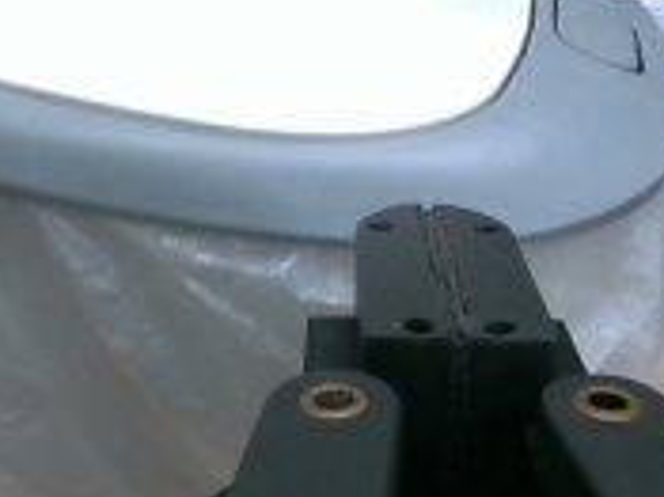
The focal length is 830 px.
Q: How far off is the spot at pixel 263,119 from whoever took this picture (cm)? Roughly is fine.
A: Around 13 cm.
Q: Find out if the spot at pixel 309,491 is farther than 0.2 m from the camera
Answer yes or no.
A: No.
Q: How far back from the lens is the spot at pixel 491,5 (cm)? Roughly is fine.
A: About 19 cm from the camera.
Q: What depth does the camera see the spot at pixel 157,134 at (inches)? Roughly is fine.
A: 5 in or so.
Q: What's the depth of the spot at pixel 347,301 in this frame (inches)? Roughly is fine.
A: The depth is 5 in.
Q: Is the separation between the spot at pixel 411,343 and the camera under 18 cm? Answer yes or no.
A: Yes.
